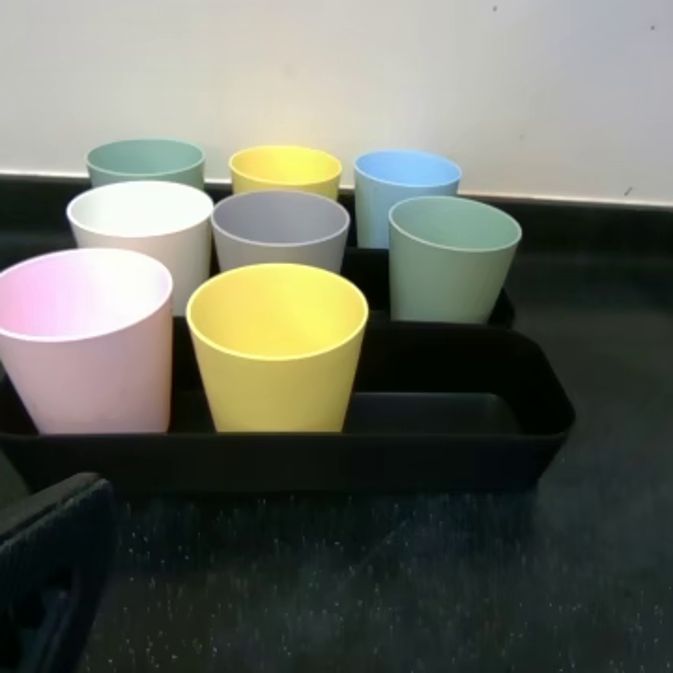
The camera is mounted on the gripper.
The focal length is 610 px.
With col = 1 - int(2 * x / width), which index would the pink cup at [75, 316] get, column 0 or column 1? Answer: Column 1.
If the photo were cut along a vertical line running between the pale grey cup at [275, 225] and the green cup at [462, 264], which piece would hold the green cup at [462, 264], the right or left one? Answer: Right.
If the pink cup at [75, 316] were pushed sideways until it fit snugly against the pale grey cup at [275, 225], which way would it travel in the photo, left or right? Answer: Right.
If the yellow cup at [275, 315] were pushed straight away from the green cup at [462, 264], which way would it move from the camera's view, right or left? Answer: Left.
